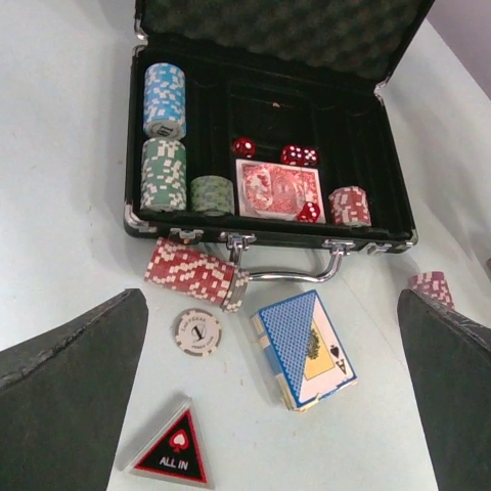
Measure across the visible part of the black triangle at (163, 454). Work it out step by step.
Real size ≈ 4.4 cm
Endpoints: (138, 461), (198, 446)
Size in the image = √((198 − 138)² + (461 − 446)²) = 62 px
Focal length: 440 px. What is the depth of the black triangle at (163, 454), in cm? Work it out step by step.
Depth = focal length × real size / size in the image = 440 × 4.4 / 62 = 31.2 cm
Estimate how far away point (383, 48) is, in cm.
50.9
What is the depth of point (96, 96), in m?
0.440
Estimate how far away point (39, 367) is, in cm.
8.3
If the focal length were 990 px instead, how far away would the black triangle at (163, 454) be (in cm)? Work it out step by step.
Depth = focal length × real size / size in the image = 990 × 4.4 / 62 = 70.3 cm
